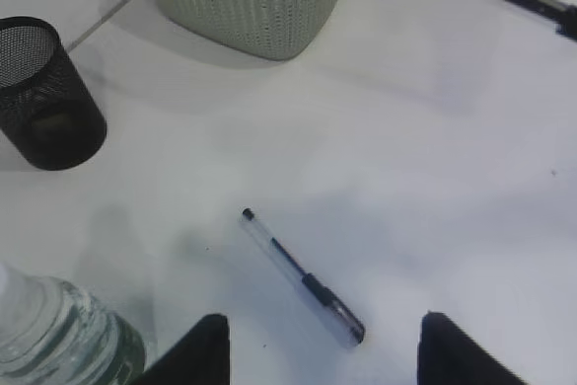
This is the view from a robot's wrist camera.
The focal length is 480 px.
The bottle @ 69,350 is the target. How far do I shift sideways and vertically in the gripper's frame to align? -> 0.130 m left / 0.080 m down
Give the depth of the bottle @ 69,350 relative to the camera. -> ~0.252 m
